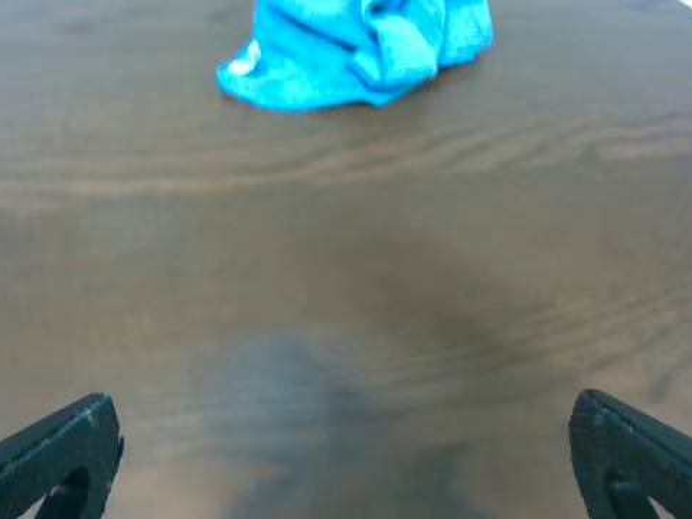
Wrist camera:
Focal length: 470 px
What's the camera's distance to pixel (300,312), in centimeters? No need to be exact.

Roughly 25 cm.

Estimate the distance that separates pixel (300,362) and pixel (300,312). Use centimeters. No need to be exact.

Best guess: 3 cm.

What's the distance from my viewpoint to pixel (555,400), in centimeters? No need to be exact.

Looks like 23 cm.

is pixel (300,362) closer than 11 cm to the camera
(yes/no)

no

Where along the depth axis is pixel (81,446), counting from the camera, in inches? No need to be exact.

Close to 3 in.

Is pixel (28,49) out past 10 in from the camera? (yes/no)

yes

